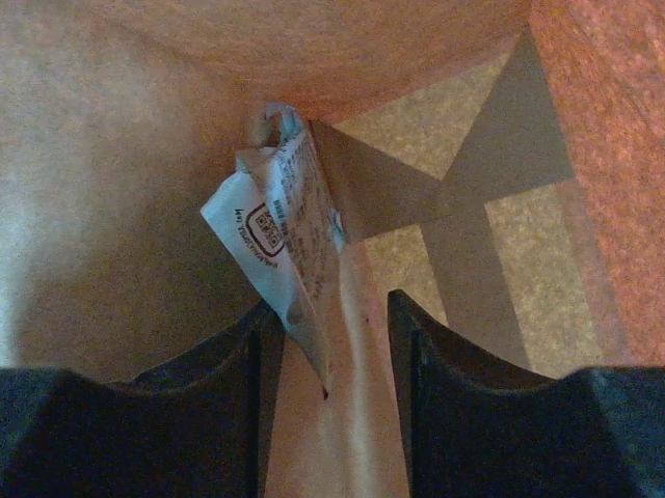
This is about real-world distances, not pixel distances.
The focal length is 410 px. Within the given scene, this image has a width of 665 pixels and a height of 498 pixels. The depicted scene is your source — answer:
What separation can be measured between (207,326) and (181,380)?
0.211ft

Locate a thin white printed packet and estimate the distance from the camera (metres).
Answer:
(278, 244), 0.120 metres

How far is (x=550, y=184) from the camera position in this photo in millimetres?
182

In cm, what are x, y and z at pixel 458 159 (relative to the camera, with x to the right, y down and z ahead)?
(5.6, -4.5, 19.3)

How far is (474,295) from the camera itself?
0.652ft

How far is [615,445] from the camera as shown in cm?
3.2

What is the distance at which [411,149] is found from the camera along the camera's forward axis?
0.652 ft

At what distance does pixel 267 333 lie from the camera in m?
0.110

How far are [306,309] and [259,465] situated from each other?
47 millimetres

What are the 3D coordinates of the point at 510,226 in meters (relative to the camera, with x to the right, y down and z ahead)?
(0.080, -0.013, 0.190)

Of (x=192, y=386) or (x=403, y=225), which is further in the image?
(x=403, y=225)

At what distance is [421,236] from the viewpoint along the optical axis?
8.01 inches

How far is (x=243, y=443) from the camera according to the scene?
8.4 cm

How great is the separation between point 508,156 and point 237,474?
169 mm

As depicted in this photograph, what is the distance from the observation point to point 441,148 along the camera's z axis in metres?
0.195

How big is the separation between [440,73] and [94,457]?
0.637ft

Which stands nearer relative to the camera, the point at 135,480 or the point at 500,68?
the point at 135,480

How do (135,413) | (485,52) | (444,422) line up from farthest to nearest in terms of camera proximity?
(485,52) > (444,422) > (135,413)
